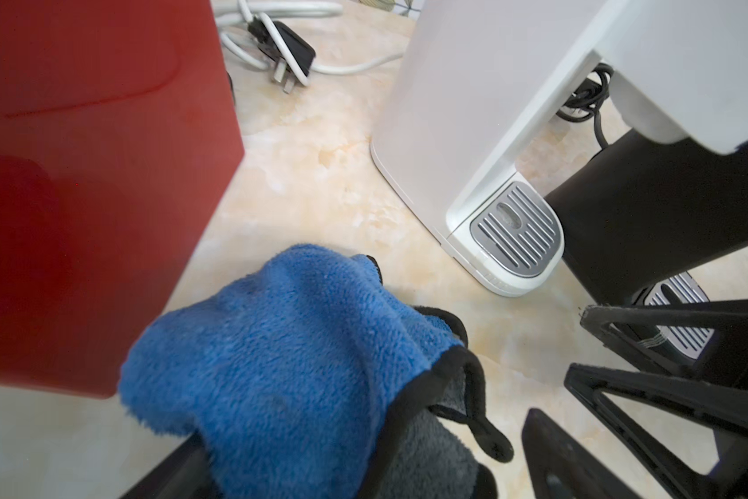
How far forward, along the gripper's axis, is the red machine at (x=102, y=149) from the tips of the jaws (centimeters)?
5.2 centimeters
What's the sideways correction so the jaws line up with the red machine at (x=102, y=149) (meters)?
0.102 meters to the left
